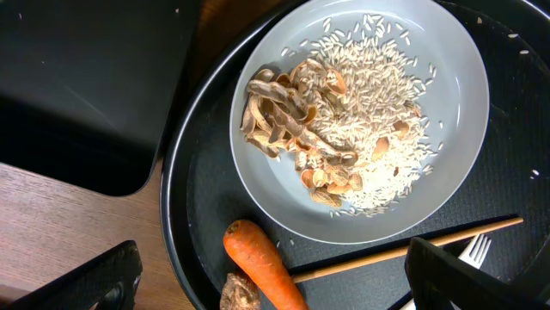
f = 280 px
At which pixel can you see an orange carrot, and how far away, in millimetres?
(262, 269), 222mm
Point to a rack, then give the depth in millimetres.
I can't answer that: there isn't a rack in the photo.
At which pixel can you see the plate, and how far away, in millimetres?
(447, 78), 207mm
